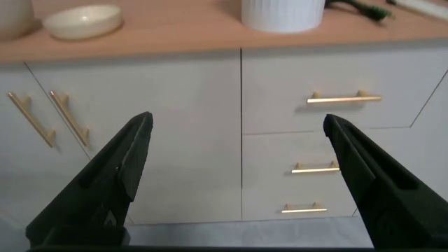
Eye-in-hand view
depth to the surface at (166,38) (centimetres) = 37.9
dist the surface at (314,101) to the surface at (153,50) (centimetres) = 31.8
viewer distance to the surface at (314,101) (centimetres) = 45.2
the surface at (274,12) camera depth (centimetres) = 35.6
